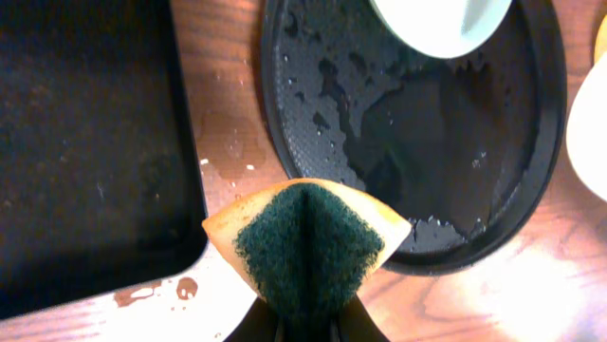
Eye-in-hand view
From the lens, point 8,165 is about 0.18 metres away.
Along the camera's viewing axis, point 134,148 is 0.21 metres out.
Depth-wise, of point 436,91 and point 14,123, the nearer is point 14,123.
From where the picture was taken, point 285,146 is about 0.24 metres away.
In this image, the depth of point 239,45 is roughly 0.24 metres.
Point 239,45 and point 8,165 sit about 0.17 metres from each other.
